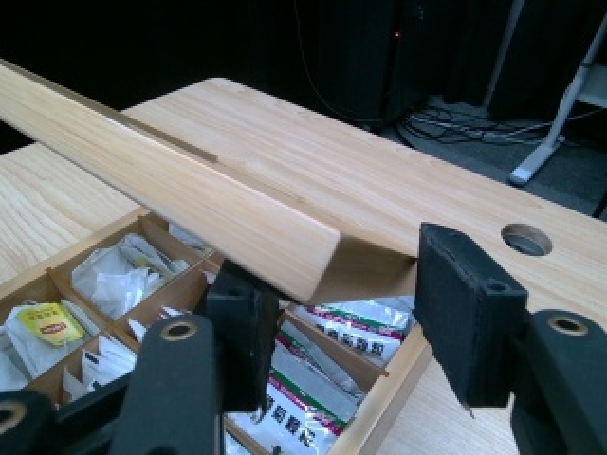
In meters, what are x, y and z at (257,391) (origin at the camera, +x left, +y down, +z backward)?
(0.008, 0.030, -0.075)

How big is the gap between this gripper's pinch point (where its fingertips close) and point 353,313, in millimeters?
142

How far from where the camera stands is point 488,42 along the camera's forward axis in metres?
2.040

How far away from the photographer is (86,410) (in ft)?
0.203

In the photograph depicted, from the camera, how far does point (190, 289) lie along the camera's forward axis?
0.893ft

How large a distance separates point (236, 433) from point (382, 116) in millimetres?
1717

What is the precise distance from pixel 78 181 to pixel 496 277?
0.492 m

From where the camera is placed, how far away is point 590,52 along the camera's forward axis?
1543 millimetres

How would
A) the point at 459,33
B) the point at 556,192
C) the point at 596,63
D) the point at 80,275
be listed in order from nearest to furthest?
1. the point at 80,275
2. the point at 556,192
3. the point at 596,63
4. the point at 459,33

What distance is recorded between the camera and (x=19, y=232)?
40.2cm

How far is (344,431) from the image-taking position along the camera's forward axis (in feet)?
0.629

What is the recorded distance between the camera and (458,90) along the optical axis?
7.314ft

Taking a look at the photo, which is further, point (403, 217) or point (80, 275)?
point (403, 217)

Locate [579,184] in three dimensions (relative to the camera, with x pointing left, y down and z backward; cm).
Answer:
(-113.4, -17.6, -165.4)

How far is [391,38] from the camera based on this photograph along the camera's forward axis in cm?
156.3

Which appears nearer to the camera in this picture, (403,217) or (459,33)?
(403,217)

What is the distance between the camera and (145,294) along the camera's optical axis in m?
0.258

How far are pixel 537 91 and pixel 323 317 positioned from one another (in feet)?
7.612

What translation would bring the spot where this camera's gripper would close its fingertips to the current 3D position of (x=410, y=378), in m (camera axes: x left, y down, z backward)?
(-0.052, 0.084, -0.132)

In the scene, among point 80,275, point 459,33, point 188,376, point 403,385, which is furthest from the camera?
point 459,33

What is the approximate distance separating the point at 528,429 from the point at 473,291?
2.3 centimetres

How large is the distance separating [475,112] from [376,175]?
1.945 metres

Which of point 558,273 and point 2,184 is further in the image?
point 2,184

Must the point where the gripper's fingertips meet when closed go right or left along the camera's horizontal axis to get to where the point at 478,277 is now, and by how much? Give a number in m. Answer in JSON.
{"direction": "right", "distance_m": 0.019}

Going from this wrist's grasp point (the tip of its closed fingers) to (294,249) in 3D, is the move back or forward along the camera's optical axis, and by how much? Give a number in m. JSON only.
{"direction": "back", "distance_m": 0.045}

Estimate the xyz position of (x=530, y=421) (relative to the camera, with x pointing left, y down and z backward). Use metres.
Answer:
(-0.037, 0.031, -0.065)

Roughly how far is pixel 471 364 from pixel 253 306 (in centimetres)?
4.0
